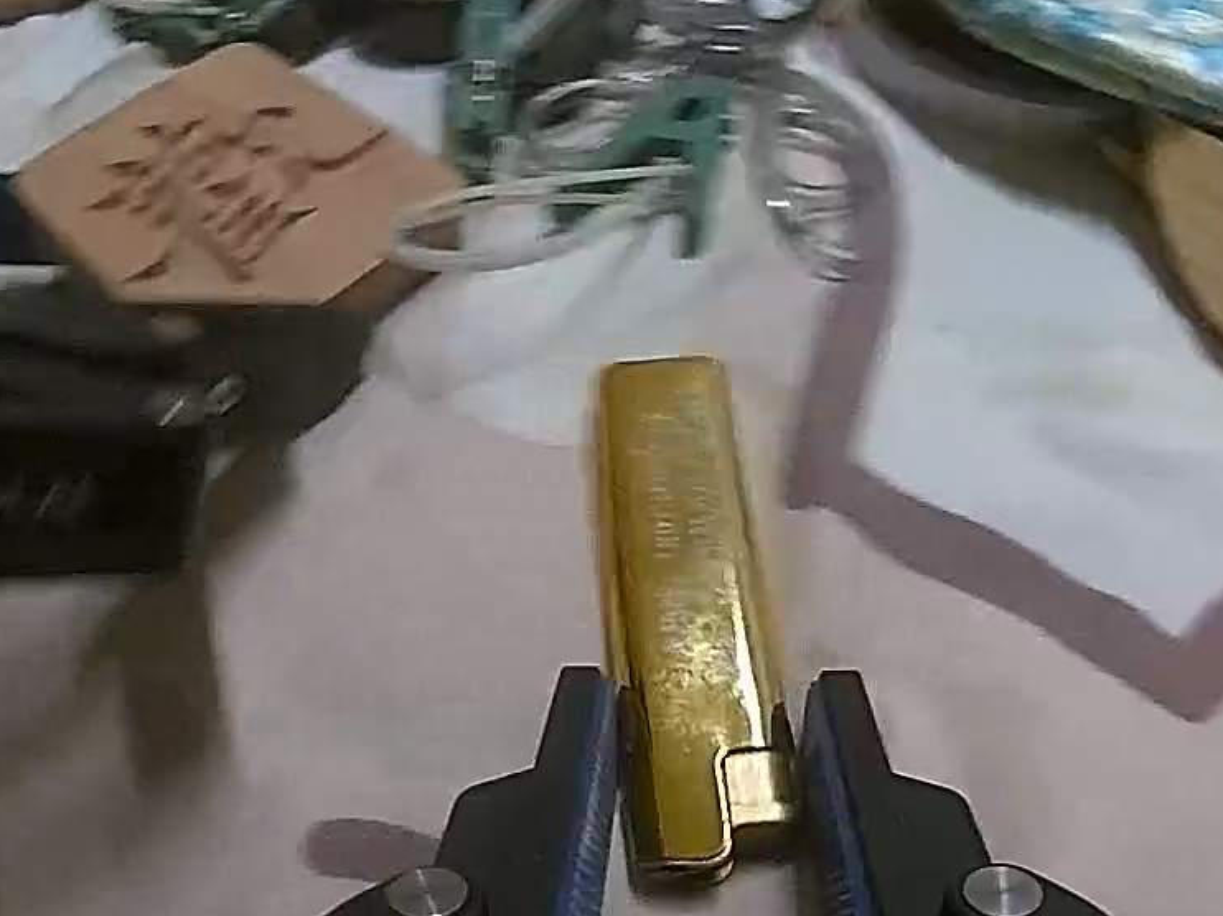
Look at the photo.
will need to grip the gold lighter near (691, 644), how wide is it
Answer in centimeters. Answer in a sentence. To grasp the gold lighter near (691, 644), the gripper must open about 2.1 centimeters.
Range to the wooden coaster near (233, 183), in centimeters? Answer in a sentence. The distance between the lens and the wooden coaster near (233, 183) is 16.7 centimeters.
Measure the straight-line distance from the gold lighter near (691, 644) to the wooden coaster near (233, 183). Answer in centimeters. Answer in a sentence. Between the gold lighter near (691, 644) and the wooden coaster near (233, 183), the distance is 11.8 centimeters.
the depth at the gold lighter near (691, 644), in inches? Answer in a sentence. The depth of the gold lighter near (691, 644) is 5.1 inches.
